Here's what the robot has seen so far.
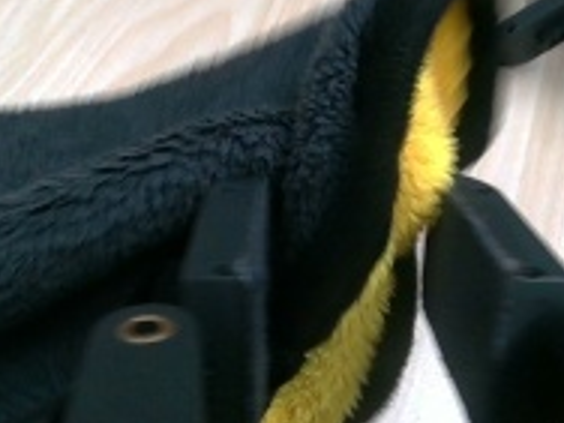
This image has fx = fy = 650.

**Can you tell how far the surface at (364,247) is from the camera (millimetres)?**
92

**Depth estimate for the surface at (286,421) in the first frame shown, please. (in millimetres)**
97

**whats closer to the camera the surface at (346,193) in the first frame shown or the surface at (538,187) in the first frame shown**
surface at (346,193) in the first frame shown

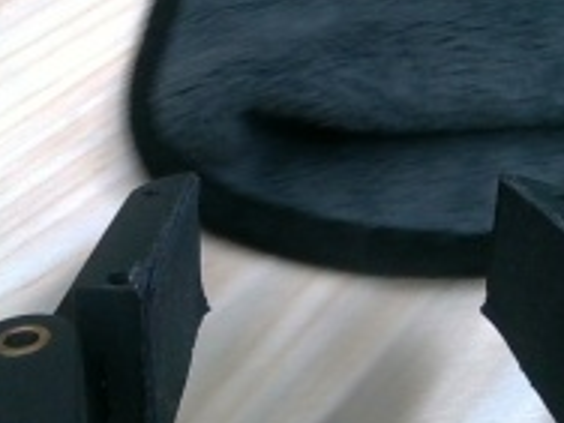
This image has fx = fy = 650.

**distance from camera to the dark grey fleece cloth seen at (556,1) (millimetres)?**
149

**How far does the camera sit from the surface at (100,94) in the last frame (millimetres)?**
141

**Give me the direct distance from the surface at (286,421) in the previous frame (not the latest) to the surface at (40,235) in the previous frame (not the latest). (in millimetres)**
54

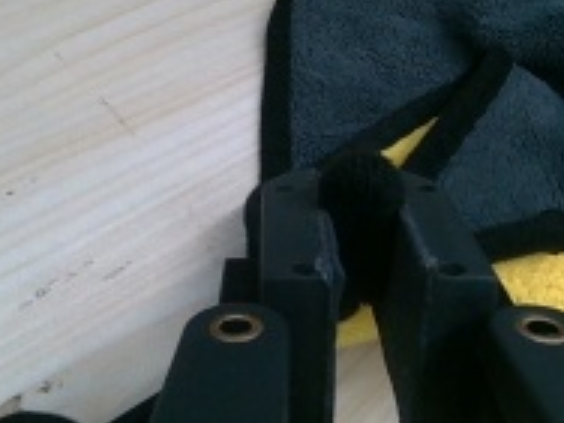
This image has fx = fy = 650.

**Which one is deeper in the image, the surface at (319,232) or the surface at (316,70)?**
surface at (316,70)

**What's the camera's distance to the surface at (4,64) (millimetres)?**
216

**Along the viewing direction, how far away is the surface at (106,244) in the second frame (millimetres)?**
81

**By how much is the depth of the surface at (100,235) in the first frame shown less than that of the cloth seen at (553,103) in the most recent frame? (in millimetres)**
114

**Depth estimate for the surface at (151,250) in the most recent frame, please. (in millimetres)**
186

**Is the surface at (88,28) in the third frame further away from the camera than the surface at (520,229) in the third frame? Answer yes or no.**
Yes.

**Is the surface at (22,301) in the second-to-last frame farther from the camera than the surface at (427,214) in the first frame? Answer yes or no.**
Yes.

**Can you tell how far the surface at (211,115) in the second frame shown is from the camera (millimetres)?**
134

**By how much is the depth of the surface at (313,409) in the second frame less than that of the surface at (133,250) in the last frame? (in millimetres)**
67

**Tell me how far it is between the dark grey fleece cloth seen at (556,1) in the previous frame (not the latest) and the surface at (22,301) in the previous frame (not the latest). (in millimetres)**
133

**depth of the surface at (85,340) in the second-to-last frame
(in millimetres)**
72

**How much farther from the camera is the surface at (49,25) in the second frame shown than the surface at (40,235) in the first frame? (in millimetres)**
32

